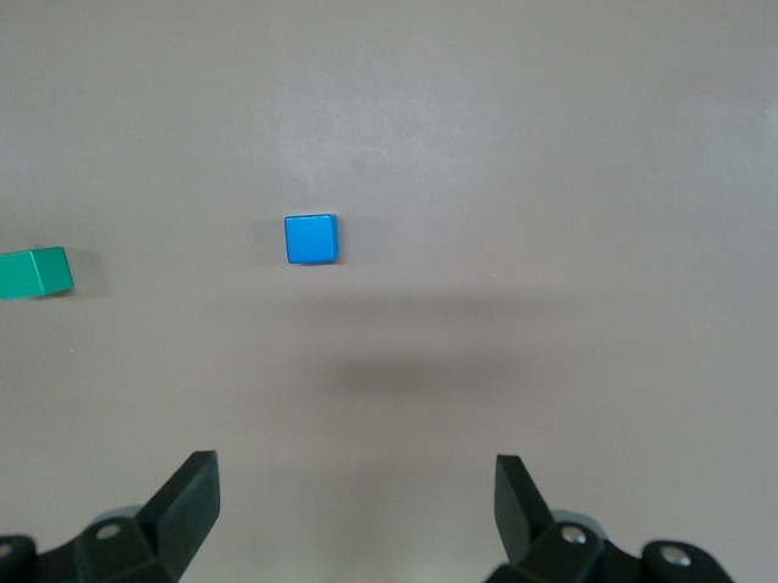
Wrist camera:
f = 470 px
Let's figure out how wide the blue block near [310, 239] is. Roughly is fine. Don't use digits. Fifty-seven millimetres
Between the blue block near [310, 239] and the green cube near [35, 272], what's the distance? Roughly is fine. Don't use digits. Two hundred ninety-nine millimetres
